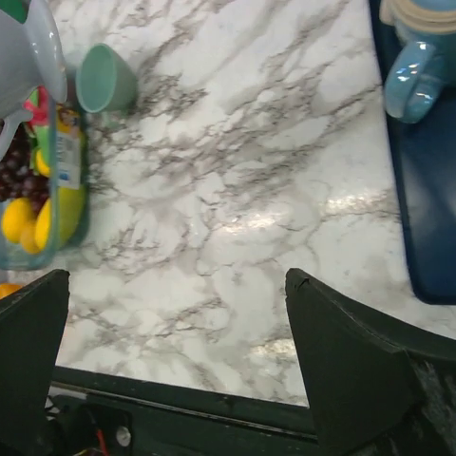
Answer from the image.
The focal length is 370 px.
The mug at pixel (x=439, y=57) gets reached by a sideways scan starting at the image centre if the scan goes which way, right or left? -> Right.
Which way should I slide the picture under the crop box to centre the handle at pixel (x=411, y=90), left or right? -> Left.
